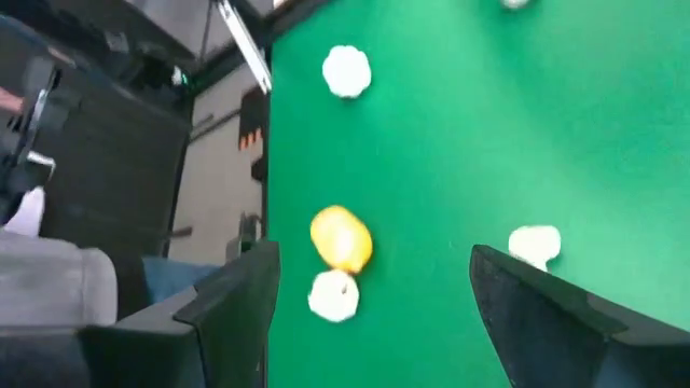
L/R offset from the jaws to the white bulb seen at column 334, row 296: 2.1 cm to the left
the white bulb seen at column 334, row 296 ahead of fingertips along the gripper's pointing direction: 17.7 cm
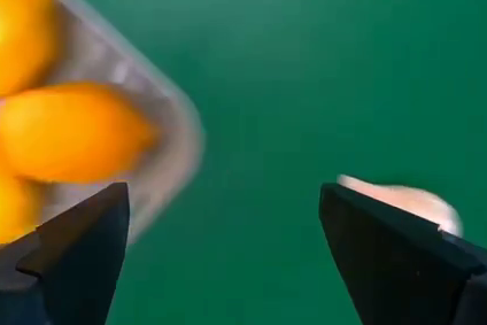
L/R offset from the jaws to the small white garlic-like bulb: 11.9 cm to the right
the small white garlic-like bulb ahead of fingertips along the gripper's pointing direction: 9.7 cm
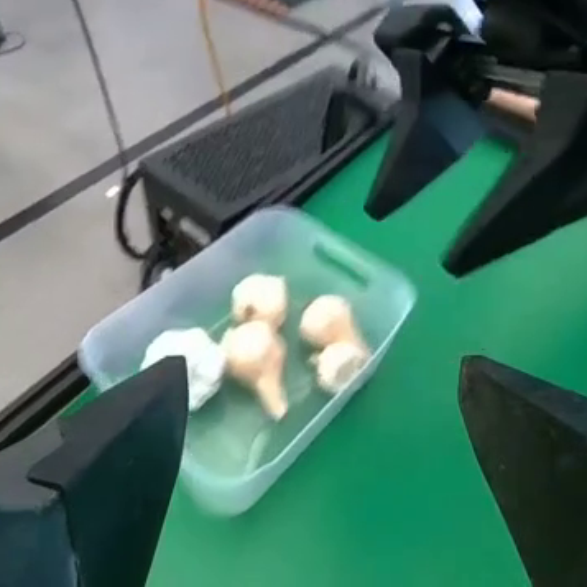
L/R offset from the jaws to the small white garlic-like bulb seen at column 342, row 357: 3.8 cm to the right
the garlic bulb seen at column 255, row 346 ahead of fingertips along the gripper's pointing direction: 24.8 cm
